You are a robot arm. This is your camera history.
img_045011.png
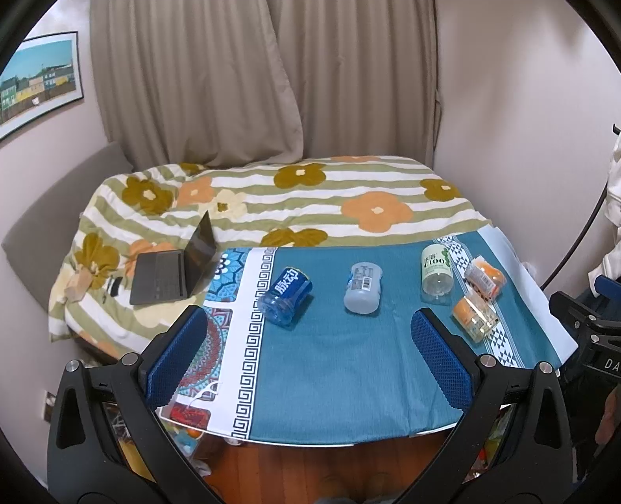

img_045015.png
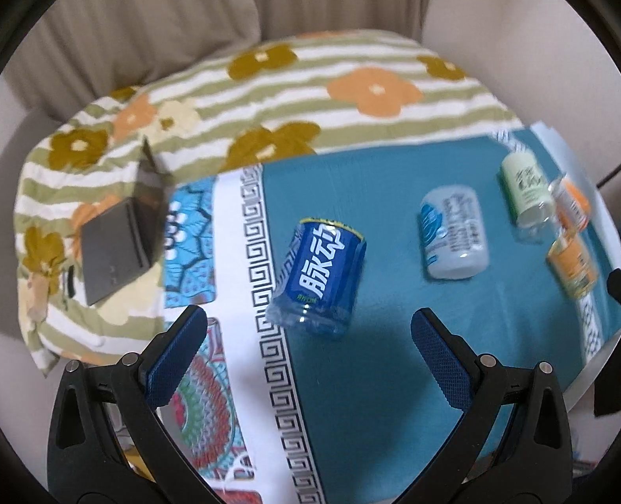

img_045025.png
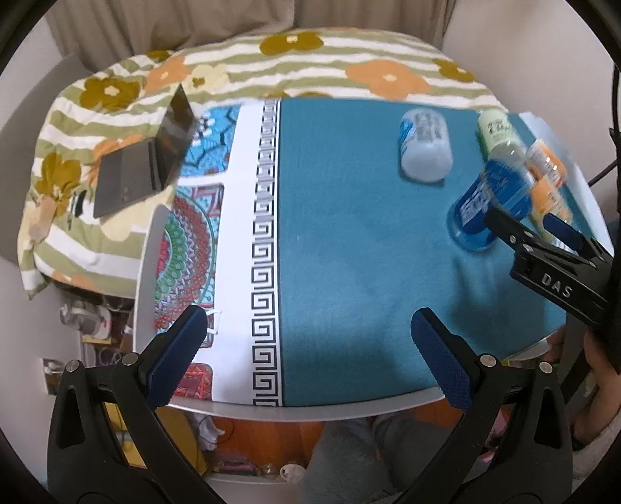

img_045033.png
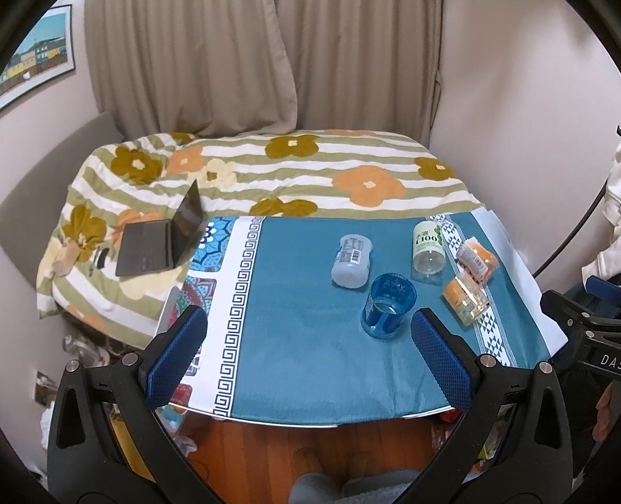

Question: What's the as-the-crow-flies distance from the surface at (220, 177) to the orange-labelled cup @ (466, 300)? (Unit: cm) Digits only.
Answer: 102.0

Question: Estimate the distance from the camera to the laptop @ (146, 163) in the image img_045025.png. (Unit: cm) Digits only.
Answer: 54.1

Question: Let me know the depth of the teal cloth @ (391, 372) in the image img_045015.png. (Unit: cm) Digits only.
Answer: 19.5

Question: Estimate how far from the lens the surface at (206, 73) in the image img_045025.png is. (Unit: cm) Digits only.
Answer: 68.9

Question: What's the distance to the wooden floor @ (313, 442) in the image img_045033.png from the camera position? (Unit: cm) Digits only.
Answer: 76.5

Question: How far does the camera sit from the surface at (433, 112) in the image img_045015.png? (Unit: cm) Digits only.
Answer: 54.8

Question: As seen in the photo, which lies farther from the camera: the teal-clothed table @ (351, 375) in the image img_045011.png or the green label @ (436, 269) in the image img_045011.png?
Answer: green label

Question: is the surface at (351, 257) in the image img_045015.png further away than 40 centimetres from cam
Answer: No

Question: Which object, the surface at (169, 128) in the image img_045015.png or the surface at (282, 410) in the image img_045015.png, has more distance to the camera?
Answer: surface at (169, 128) in the image img_045015.png

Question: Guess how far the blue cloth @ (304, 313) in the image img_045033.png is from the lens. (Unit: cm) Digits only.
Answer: 38.1

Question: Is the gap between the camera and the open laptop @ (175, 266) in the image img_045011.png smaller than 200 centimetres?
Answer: Yes

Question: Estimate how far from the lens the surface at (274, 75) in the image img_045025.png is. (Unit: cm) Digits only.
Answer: 65.3

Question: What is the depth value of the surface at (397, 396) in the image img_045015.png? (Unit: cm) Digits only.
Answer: 18.5

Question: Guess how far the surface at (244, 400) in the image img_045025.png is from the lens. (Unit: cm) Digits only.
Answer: 17.9

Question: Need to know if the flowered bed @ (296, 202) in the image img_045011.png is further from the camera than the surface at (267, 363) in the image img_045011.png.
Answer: Yes

